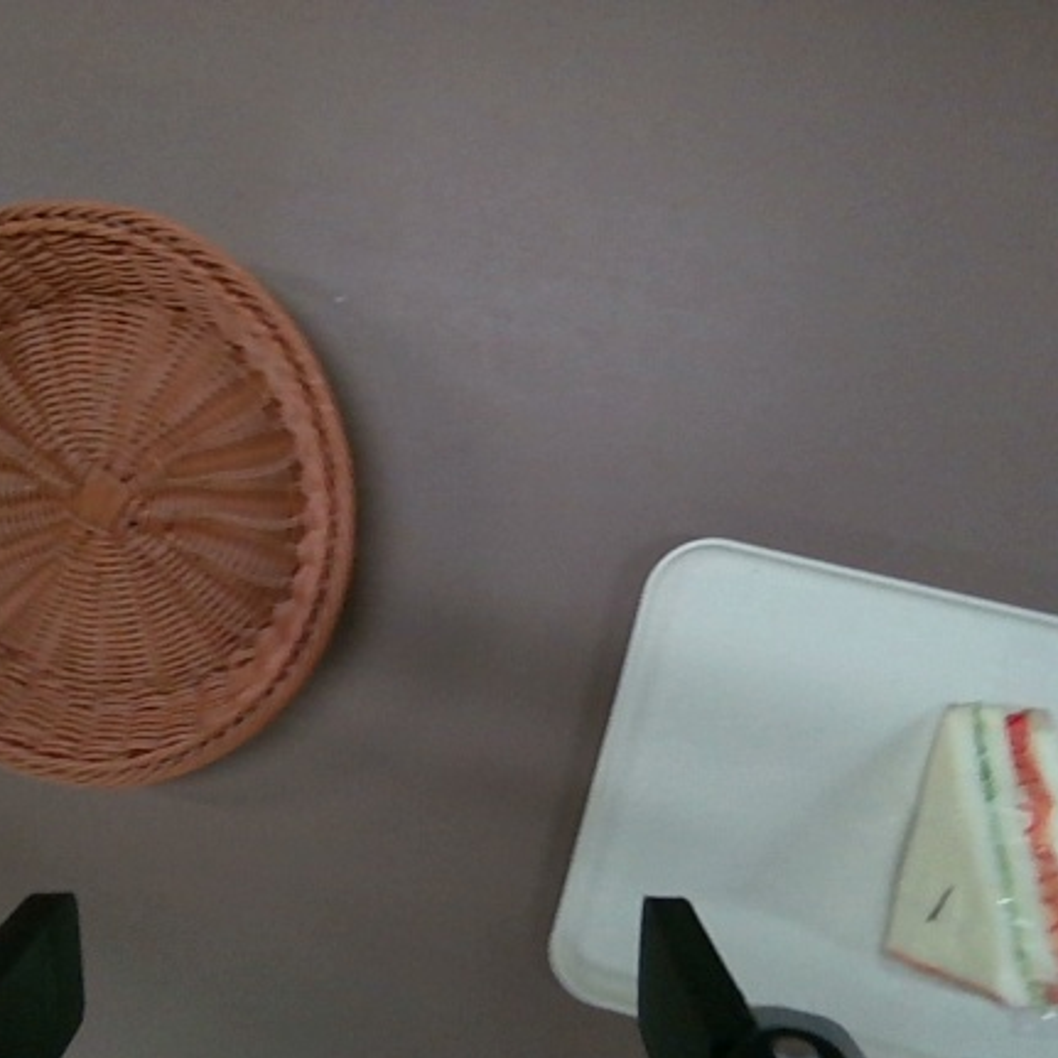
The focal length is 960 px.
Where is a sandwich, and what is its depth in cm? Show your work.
Position in the image: (990, 855)
Edge pixels: (990, 705), (990, 997)
Span in the image = 997 - 705 = 292 px
True span ~ 13.9 cm
Depth = focal length * true span / span in the image = 960 * 13.9 / 292 = 45.7 cm
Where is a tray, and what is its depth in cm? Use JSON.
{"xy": [752, 737], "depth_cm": 49.8}
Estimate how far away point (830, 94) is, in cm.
44.8
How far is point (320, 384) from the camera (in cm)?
44.5
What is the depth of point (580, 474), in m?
0.492
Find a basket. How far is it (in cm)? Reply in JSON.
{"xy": [87, 492], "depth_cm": 51.7}
